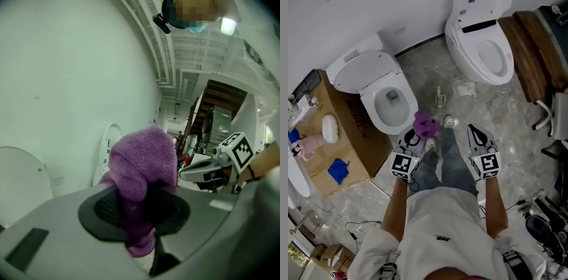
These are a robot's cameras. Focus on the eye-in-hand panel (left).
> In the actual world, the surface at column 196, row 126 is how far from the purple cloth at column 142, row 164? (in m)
About 3.48 meters, straight-line.
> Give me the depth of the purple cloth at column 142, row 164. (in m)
Around 0.09 meters.
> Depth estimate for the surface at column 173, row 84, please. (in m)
The surface at column 173, row 84 sits about 1.94 meters away.
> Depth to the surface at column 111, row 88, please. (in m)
It's about 0.77 meters away.
